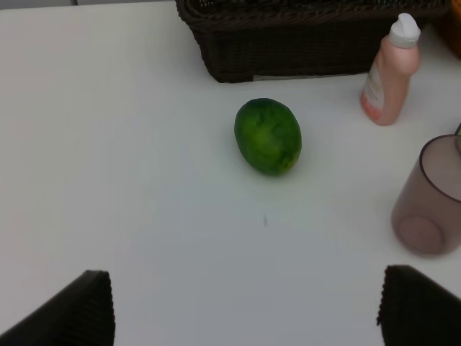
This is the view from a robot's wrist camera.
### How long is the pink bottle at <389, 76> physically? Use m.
0.115 m end to end.

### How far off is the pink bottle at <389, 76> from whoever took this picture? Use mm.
The camera is 442 mm from the pink bottle at <389, 76>.

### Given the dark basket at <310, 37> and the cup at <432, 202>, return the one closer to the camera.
The cup is nearer the lens.

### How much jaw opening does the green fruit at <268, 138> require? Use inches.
Maybe 2.5 in.

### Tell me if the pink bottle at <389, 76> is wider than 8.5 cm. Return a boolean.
false

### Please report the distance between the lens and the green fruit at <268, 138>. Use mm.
That's 420 mm.

